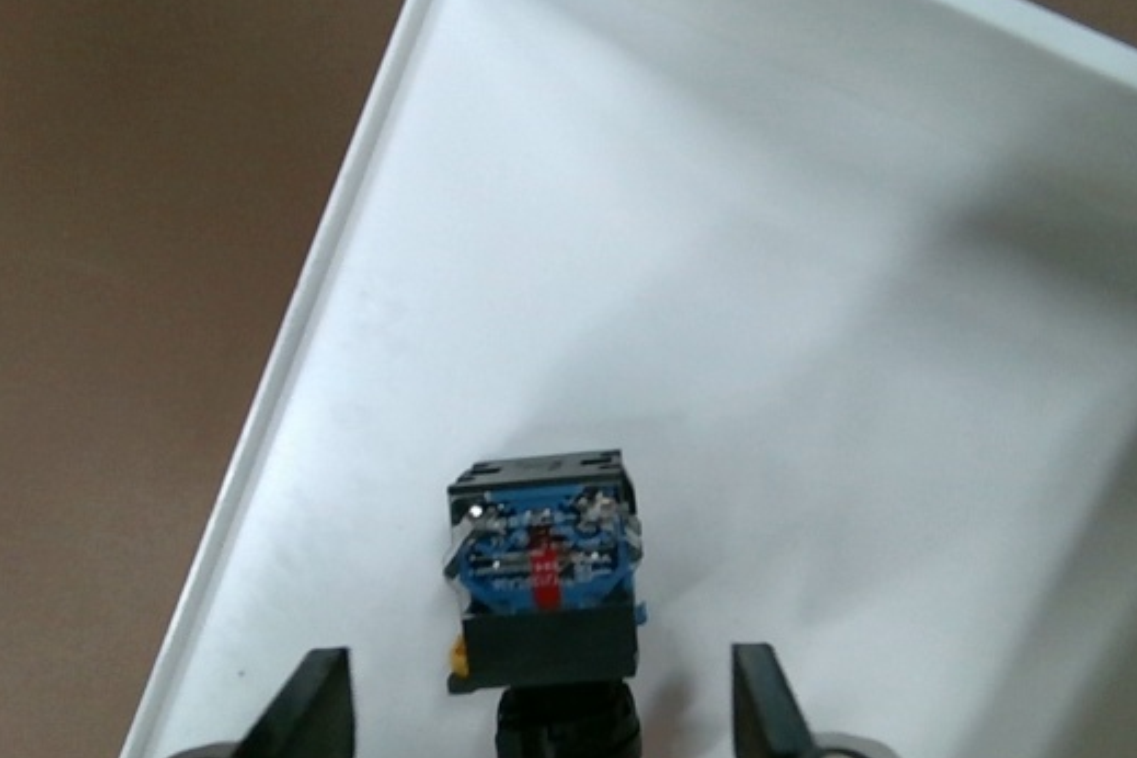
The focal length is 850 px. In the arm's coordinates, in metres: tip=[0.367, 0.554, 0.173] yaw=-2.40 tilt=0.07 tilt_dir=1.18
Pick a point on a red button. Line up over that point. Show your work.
Red button: pixel (553, 695)
Spot straight below the gripper: (553, 621)
Gap right in the image ~ -0.001 m
Gap up in the image ~ -0.020 m
Image right, in the arm's axes = (cos(yaw), sin(yaw)) = (cos(-2.40), sin(-2.40)) = (-0.737, -0.675)
Image up, in the arm's axes = (-sin(yaw), cos(yaw)) = (0.675, -0.737)
Move = gap right * image right + gap up * image up = -0.001 * (-0.737, -0.675) + (-0.020) * (0.675, -0.737) = (-0.013, 0.015) m
Goal = tip + move = (0.367, 0.554) + (-0.013, 0.015) = (0.354, 0.569) m
Distance to move = sqrt((-0.013)**2 + 0.015**2) = 0.01985 m
Lined up already (within 0.02 m)? 0.01985 < 0.02, so yes
